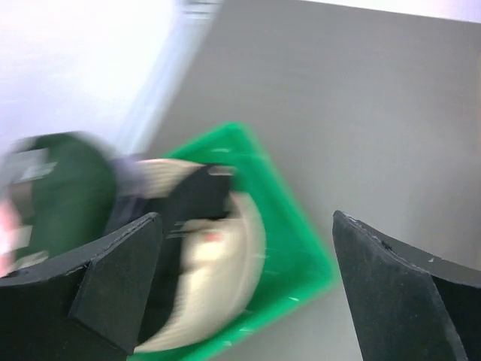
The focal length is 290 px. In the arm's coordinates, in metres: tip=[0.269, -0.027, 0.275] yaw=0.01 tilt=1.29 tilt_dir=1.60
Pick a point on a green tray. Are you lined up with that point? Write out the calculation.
Green tray: pixel (297, 272)
Going straight down, the gripper lands at: (262, 275)
Offset right in the image ≈ 0.045 m
Offset up in the image ≈ 0.002 m
Image right, in the arm's axes = (cos(yaw), sin(yaw)) = (cos(0.01), sin(0.01)) = (1.000, 0.010)
Image up, in the arm's axes = (-sin(yaw), cos(yaw)) = (-0.010, 1.000)
Move = offset right × image right + offset up × image up = 0.045 × (1.000, 0.010) + 0.002 × (-0.010, 1.000) = (0.045, 0.002) m
Target = tip + move = (0.269, -0.027) + (0.045, 0.002) = (0.314, -0.025) m
Distance to move = √(0.045² + 0.002²) = 0.045 m
Lined up (within 0.02 m)? 0.045 ≥ 0.02, so no
